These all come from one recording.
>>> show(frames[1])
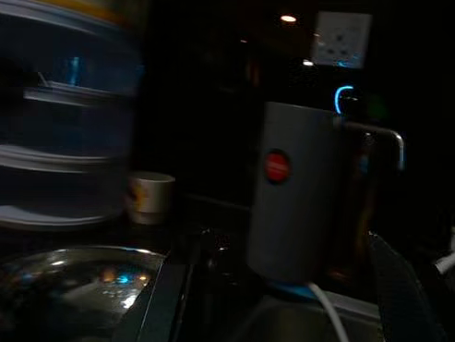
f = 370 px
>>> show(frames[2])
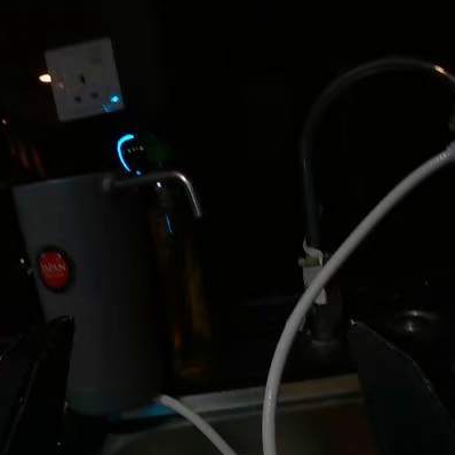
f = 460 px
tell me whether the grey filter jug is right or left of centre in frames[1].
Right

